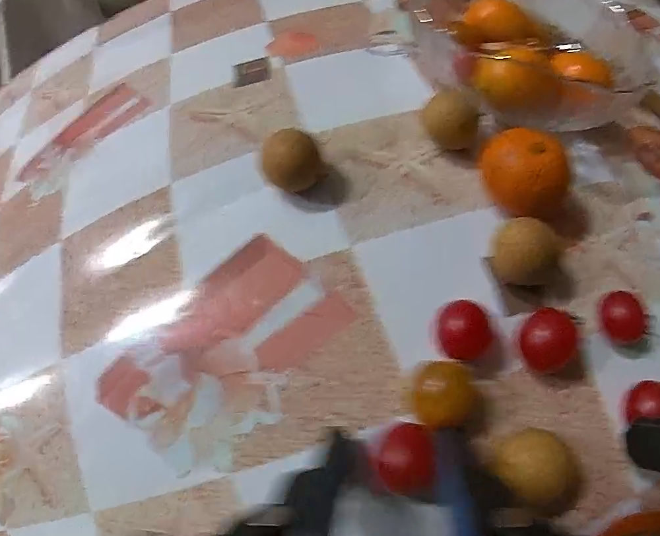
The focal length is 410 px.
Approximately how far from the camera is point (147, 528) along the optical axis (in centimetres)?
11.5

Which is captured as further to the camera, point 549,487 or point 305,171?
point 305,171

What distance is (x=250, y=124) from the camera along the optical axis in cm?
18.9

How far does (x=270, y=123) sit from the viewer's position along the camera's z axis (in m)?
0.188

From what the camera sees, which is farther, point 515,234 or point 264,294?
point 264,294

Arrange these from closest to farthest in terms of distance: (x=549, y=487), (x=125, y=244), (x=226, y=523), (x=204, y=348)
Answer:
(x=549, y=487) < (x=226, y=523) < (x=204, y=348) < (x=125, y=244)

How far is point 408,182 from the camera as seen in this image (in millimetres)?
164

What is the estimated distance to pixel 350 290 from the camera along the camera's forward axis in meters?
0.145

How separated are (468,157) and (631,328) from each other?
0.099m

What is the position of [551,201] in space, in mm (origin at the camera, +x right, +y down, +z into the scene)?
(79, -27, 132)

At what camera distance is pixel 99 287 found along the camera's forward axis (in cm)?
15.9

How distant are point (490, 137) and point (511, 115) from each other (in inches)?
0.66

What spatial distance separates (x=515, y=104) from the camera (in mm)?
150

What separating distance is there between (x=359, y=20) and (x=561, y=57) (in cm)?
12.8

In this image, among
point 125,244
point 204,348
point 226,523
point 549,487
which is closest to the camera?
point 549,487

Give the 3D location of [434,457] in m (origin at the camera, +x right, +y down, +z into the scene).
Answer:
(0.030, 0.055, 0.106)

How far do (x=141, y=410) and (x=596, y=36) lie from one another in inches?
11.65

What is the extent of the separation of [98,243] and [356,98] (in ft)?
0.459

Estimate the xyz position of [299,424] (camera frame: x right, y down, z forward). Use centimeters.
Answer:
(-1.1, 5.1, 12.6)

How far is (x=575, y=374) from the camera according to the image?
0.122m

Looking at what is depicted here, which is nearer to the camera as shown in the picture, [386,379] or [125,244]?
[386,379]

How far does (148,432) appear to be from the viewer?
0.427ft

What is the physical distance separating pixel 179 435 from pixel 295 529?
0.250ft
